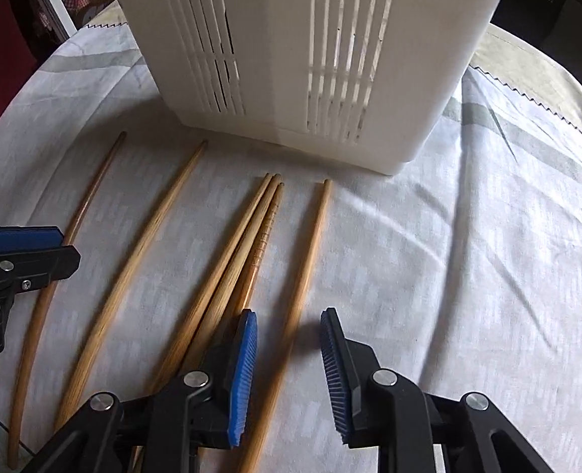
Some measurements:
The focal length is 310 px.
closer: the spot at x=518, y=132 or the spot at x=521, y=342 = The spot at x=521, y=342.
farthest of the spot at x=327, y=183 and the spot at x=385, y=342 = The spot at x=327, y=183.
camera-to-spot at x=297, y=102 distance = 12cm.
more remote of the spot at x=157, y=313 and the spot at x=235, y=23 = The spot at x=157, y=313.
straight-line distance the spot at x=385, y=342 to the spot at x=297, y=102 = 11cm.
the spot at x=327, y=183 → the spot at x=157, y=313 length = 10cm.
